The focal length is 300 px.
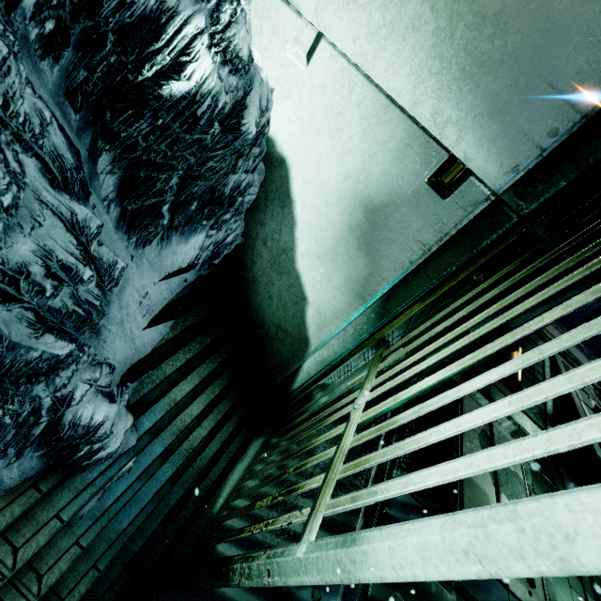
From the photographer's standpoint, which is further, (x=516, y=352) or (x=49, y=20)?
(x=516, y=352)

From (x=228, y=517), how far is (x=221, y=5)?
8.36 ft

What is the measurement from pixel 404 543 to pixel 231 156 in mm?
1531

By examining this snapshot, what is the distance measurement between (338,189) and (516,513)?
5.30 feet

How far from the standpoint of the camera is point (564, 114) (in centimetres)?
125

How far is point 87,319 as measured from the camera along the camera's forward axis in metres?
1.10

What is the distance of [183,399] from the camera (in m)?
2.00

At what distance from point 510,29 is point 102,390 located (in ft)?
7.59

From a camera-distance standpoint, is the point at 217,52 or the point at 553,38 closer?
the point at 217,52

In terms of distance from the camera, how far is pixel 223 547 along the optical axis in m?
2.18

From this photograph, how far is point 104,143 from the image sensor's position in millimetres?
1004

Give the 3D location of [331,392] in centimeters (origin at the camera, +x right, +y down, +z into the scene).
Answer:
(26, 76, 251)

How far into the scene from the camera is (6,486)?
1222 mm

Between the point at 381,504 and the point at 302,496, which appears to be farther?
the point at 381,504

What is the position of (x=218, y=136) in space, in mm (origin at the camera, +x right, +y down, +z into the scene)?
(-323, -645, 1183)

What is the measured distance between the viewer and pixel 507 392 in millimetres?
6176

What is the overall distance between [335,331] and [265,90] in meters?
1.53

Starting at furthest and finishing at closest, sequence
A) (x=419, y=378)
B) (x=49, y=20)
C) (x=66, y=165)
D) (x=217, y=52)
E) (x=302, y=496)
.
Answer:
(x=302, y=496), (x=419, y=378), (x=217, y=52), (x=66, y=165), (x=49, y=20)

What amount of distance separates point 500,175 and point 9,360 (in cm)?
199

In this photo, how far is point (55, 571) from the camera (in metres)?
1.38

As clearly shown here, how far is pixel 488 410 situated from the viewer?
2.81 feet

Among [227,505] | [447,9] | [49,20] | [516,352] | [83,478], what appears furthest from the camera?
[516,352]

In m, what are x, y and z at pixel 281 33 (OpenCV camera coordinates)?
(-0.10, -1.39, 1.57)
